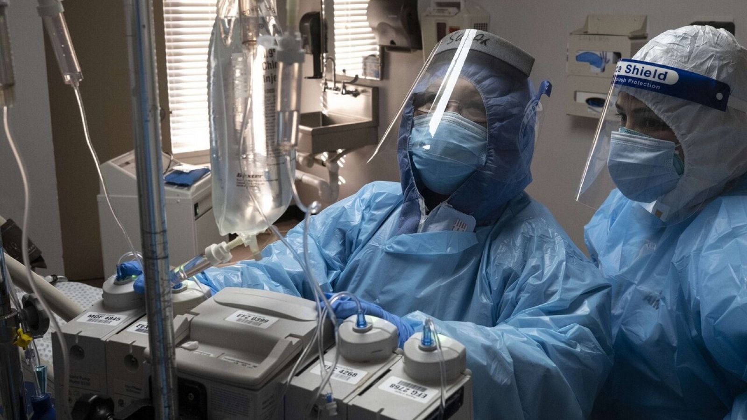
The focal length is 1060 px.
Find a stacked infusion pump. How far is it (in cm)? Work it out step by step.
Position in the image: (264, 360)
Endpoints: (58, 345), (470, 380)
Size in the image = √((470 − 58)² + (380 − 345)²) = 413 px
Physical size ≈ 50.2 cm
Depth = focal length × physical size ÷ size in the image = 1060 × 50.2 ÷ 413 = 128.8 cm
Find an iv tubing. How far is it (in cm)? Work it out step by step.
Position in the image: (100, 175)
Endpoints: (72, 85), (140, 266)
Size in the image = √((140 − 72)² + (266 − 85)²) = 193 px
Physical size ≈ 23.7 cm
Depth = focal length × physical size ÷ size in the image = 1060 × 23.7 ÷ 193 = 130.2 cm
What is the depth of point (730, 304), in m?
1.581
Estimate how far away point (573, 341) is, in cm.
161.7
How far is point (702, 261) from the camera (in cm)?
165.4
